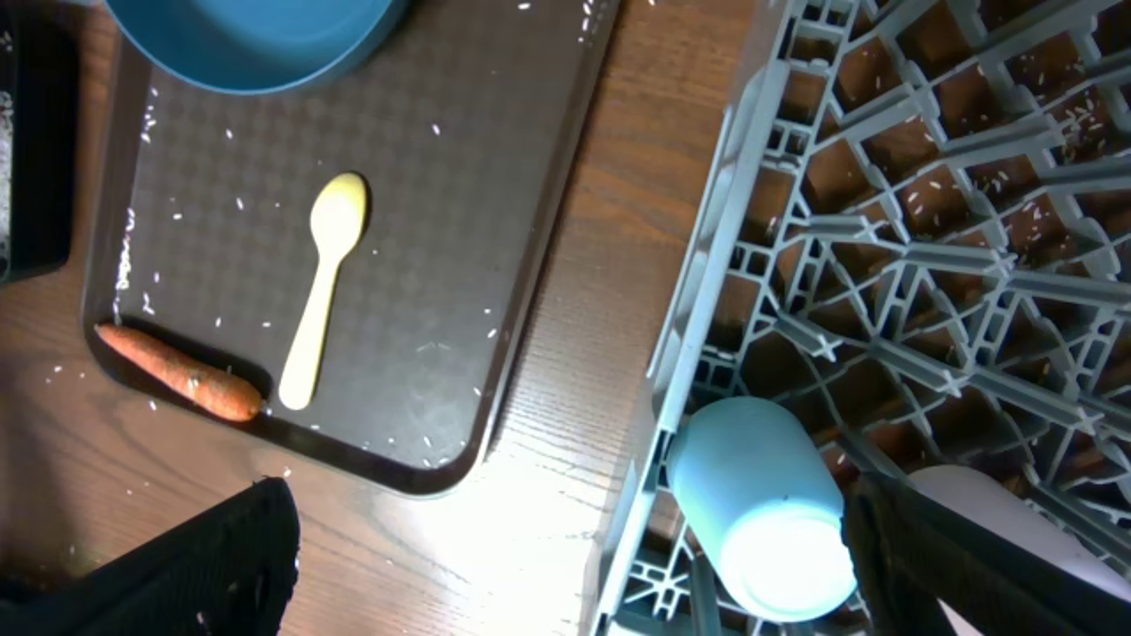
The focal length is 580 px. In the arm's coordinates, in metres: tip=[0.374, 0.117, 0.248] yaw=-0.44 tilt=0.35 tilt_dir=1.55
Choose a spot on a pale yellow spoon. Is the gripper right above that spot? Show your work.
Pale yellow spoon: at (340, 205)
Spot straight below the gripper: (624, 328)
Gap right in the picture ≈ -0.177 m
Gap up in the picture ≈ 0.074 m
Picture right, in the arm's axes = (cos(yaw), sin(yaw)) = (cos(-0.44), sin(-0.44)) = (0.905, -0.426)
Picture up, in the arm's axes = (-sin(yaw), cos(yaw)) = (0.426, 0.905)
Move = gap right * picture right + gap up * picture up = -0.177 * (0.905, -0.426) + 0.074 * (0.426, 0.905) = (-0.129, 0.142) m
New position = tip + move = (0.374, 0.117) + (-0.129, 0.142) = (0.245, 0.259) m
Distance to move = sqrt((-0.129)^2 + 0.142^2) = 0.192 m
Lined up (within 0.02 m)? 0.192 >= 0.02, so no
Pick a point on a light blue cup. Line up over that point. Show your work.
Light blue cup: at (760, 500)
Spot straight below the gripper: (624, 328)
Gap right in the picture ≈ 0.059 m
Gap up in the picture ≈ -0.050 m
Picture right, in the arm's axes = (cos(yaw), sin(yaw)) = (cos(-0.44), sin(-0.44)) = (0.905, -0.426)
Picture up, in the arm's axes = (-sin(yaw), cos(yaw)) = (0.426, 0.905)
Move = gap right * picture right + gap up * picture up = 0.059 * (0.905, -0.426) + (-0.050) * (0.426, 0.905) = (0.032, -0.070) m
New position = tip + move = (0.374, 0.117) + (0.032, -0.070) = (0.406, 0.047) m
Distance to move = sqrt(0.032^2 + (-0.070)^2) = 0.077 m
Lined up already (within 0.02 m)? 0.077 >= 0.02, so no
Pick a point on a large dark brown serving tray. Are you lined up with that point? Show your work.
Large dark brown serving tray: at (453, 117)
Spot straight below the gripper: (624, 328)
Gap right in the picture ≈ -0.105 m
Gap up in the picture ≈ 0.126 m
Picture right, in the arm's axes = (cos(yaw), sin(yaw)) = (cos(-0.44), sin(-0.44)) = (0.905, -0.426)
Picture up, in the arm's axes = (-sin(yaw), cos(yaw)) = (0.426, 0.905)
Move = gap right * picture right + gap up * picture up = -0.105 * (0.905, -0.426) + 0.126 * (0.426, 0.905) = (-0.041, 0.159) m
New position = tip + move = (0.374, 0.117) + (-0.041, 0.159) = (0.333, 0.276) m
Distance to move = sqrt((-0.041)^2 + 0.159^2) = 0.164 m
Lined up (within 0.02 m)? 0.164 >= 0.02, so no
